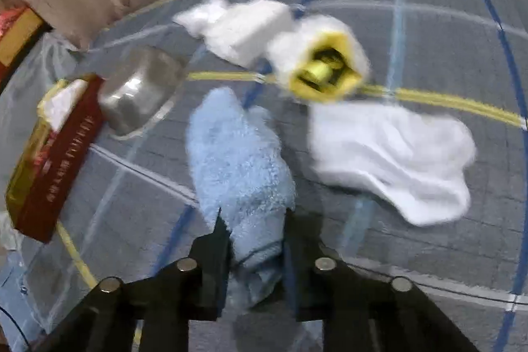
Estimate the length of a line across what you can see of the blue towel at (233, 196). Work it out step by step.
Actual size: about 4.6 cm
Edges: (199, 208), (292, 178)
Size in pixels = sqrt((292 - 199)^2 + (208 - 178)^2) = 98 px
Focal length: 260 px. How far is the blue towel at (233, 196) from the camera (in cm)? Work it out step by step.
Distance = focal length * actual size / size in pixels = 260 * 4.6 / 98 = 12.2 cm
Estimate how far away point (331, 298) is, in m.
0.063
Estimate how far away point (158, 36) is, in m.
0.352
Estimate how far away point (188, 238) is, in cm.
15.3
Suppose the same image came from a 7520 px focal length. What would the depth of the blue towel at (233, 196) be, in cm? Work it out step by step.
Distance = focal length * actual size / size in pixels = 7520 * 4.6 / 98 = 353.0 cm
